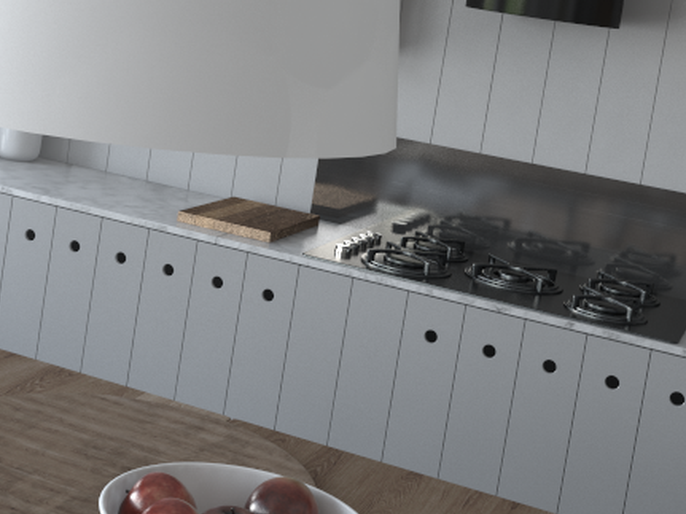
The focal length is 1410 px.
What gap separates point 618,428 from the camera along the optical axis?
11.9ft

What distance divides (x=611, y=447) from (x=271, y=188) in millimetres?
1368

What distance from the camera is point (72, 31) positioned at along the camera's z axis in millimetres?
1008

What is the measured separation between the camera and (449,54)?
420 cm

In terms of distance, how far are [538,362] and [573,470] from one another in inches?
10.8

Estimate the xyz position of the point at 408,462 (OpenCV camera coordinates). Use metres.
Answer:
(0.17, 0.53, 3.82)

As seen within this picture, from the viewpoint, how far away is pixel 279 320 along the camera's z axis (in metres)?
3.88

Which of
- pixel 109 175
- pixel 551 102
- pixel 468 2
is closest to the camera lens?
pixel 468 2

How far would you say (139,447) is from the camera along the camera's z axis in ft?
7.23

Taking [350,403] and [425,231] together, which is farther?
[425,231]

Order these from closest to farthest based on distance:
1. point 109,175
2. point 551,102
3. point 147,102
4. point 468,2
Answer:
point 147,102, point 468,2, point 551,102, point 109,175

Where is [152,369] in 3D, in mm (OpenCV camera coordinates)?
(-539, 319, 4034)

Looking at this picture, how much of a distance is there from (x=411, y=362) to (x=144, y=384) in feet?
2.60

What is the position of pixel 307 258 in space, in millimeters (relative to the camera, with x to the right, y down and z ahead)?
(-94, 3, 3831)

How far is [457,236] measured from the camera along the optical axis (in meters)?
4.28

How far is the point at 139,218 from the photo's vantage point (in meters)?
3.98

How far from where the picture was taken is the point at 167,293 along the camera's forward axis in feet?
13.1

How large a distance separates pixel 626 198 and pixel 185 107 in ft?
10.5

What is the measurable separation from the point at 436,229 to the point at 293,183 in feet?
1.55

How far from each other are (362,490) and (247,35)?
4.38 feet

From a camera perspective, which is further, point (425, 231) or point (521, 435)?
point (425, 231)

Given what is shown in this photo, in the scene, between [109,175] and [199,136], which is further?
[109,175]

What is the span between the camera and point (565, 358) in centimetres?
364
